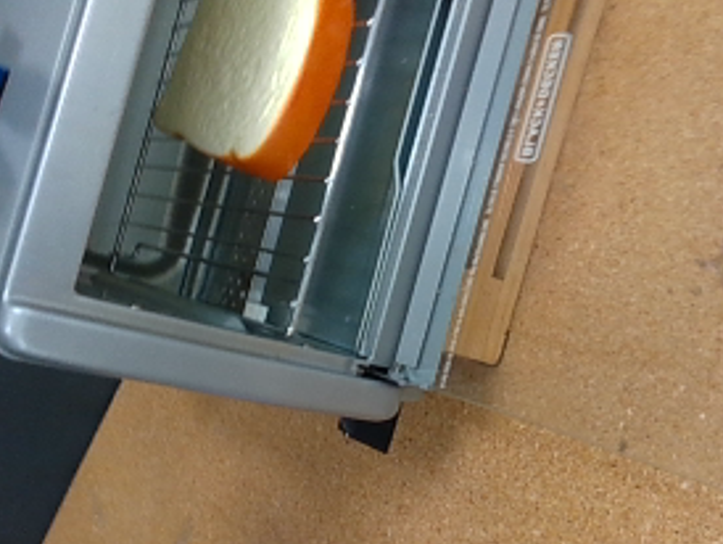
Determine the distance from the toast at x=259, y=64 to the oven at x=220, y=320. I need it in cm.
That's roughly 12.1 centimetres.
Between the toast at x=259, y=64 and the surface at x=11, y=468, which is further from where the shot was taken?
Probably the surface at x=11, y=468.
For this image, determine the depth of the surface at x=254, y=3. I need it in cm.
Its depth is about 39.6 centimetres.
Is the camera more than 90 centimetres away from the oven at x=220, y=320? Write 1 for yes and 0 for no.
0
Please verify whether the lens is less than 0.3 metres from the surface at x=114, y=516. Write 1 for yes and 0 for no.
0
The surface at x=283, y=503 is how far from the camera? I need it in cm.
It's roughly 54.5 centimetres from the lens.
